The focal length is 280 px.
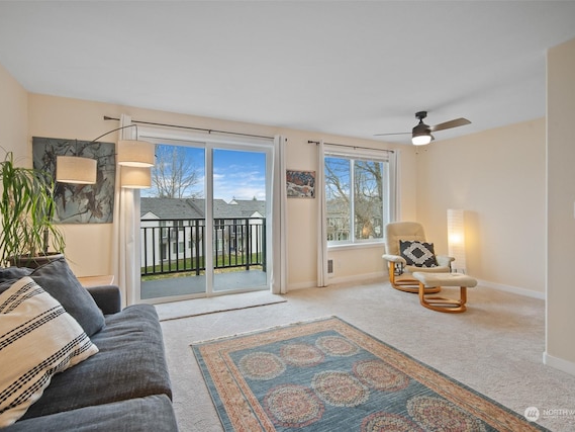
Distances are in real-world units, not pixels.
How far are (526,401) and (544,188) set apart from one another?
312 centimetres

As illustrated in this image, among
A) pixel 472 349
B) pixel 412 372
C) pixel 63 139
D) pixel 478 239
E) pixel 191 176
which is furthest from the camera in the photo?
pixel 478 239

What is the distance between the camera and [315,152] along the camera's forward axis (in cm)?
444

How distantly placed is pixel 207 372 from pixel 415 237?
3.81 metres

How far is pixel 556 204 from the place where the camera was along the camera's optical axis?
217 cm

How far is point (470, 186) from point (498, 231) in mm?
792

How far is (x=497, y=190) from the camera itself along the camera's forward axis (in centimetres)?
432

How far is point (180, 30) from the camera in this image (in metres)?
1.90

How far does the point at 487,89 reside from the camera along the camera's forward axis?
9.61 feet

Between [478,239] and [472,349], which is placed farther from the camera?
[478,239]

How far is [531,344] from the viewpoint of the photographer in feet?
8.30

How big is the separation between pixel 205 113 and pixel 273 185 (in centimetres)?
130

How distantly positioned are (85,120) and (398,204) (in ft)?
15.5

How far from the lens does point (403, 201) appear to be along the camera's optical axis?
532 cm

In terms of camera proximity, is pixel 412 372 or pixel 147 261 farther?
pixel 147 261

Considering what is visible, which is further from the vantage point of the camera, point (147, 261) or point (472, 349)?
point (147, 261)

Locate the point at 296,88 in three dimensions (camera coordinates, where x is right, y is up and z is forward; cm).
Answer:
(8, 127, 284)

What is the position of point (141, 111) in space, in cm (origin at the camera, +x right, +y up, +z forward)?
(-173, 124, 331)

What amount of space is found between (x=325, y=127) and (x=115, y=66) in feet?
9.03

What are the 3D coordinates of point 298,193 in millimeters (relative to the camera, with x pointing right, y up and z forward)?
(159, 336, 4304)

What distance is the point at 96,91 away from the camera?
281 cm

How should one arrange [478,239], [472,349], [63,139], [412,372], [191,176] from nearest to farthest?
[412,372] < [472,349] < [63,139] < [191,176] < [478,239]

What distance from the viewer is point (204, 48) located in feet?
6.90
